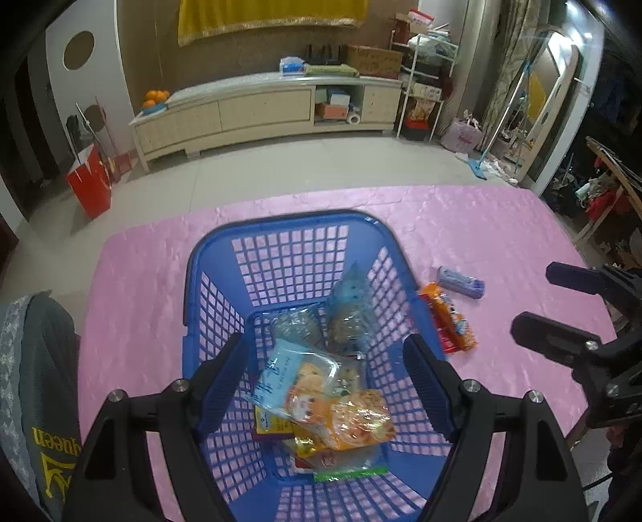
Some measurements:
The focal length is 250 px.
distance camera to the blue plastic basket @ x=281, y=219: 21.1cm
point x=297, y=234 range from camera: 22.3cm
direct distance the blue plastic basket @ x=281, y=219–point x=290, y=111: 136.1cm
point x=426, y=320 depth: 16.7cm
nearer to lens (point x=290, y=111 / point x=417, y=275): point x=417, y=275
